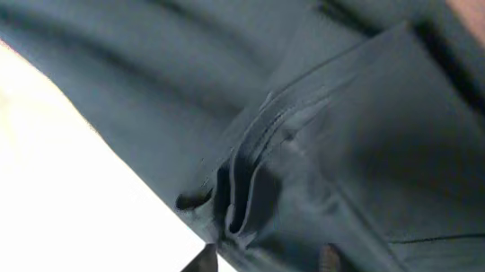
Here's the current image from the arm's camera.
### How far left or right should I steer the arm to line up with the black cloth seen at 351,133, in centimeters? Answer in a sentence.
The left/right displacement of the black cloth seen at 351,133 relative to the tool tip is 4.1 cm to the right.

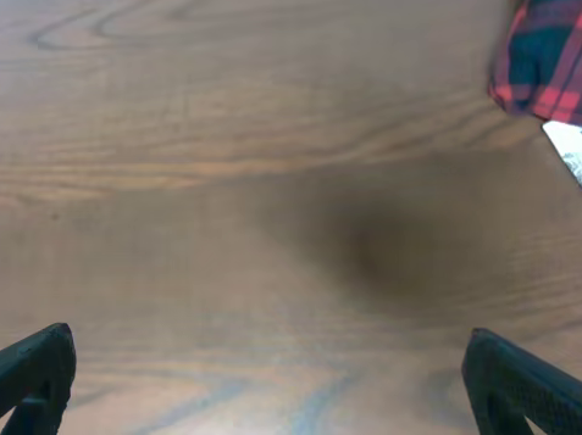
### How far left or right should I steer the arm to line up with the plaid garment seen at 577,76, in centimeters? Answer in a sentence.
The left/right displacement of the plaid garment seen at 577,76 relative to the tool tip is 24.5 cm to the right.

